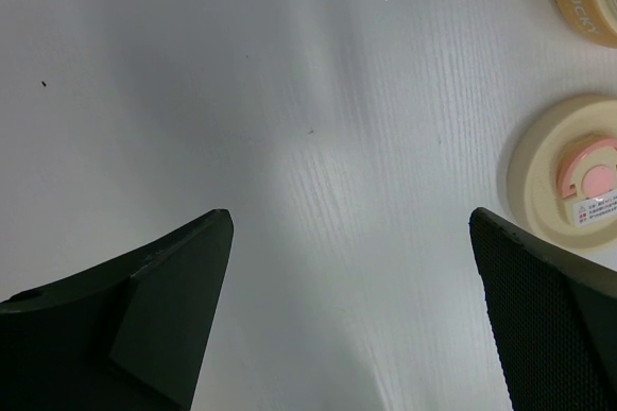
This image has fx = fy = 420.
The gap between the jaw tips and the pink handle is about 8.0 in.
